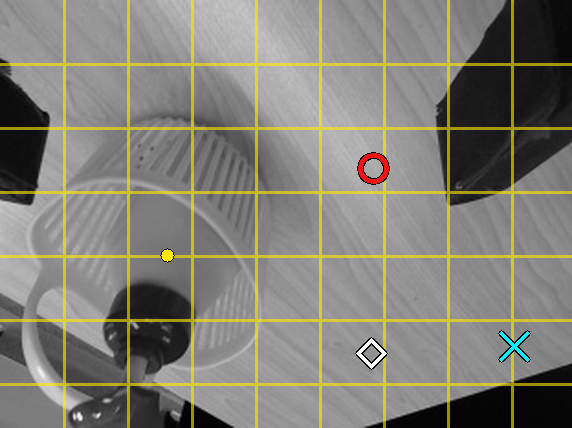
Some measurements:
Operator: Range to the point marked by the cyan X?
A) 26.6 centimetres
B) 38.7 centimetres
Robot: B) 38.7 centimetres
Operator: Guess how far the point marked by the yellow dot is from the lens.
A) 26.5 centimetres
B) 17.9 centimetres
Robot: B) 17.9 centimetres
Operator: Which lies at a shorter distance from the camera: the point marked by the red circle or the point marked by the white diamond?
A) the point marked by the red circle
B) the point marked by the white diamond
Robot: A) the point marked by the red circle
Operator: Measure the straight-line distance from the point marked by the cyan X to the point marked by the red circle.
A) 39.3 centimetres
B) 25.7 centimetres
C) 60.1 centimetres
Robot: B) 25.7 centimetres
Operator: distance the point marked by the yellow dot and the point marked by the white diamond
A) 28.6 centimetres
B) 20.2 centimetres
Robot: A) 28.6 centimetres
